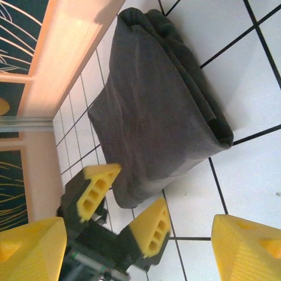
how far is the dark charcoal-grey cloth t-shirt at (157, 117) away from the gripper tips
Estimated at 7.9 inches.
